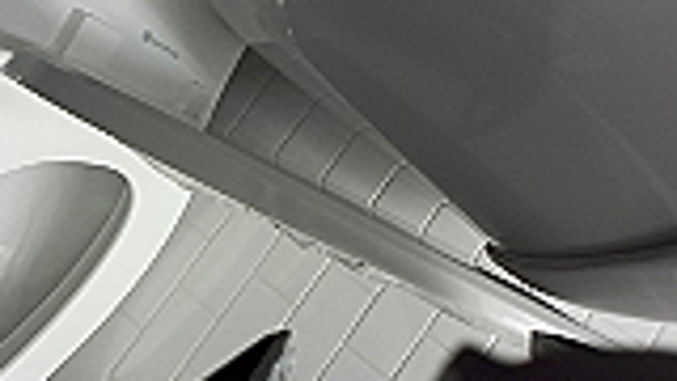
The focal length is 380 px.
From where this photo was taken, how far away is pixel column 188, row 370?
53.9 centimeters
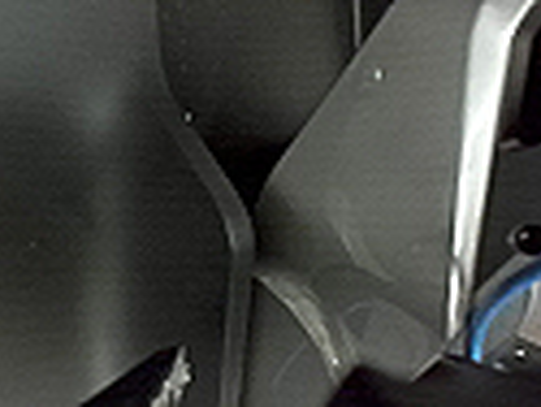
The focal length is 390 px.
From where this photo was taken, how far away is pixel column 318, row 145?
12.9 centimeters
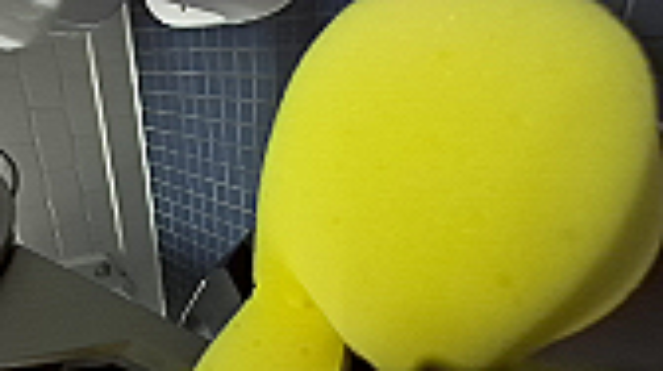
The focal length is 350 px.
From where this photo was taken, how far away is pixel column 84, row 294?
22.7 centimeters
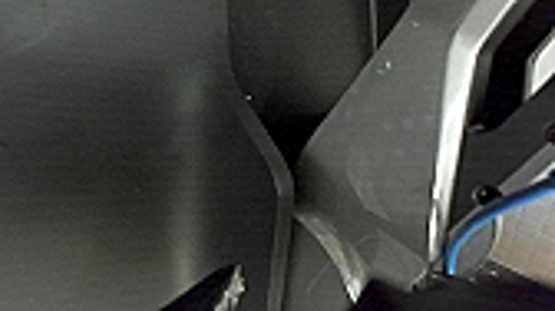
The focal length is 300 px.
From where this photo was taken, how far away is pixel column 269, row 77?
21.3 centimeters
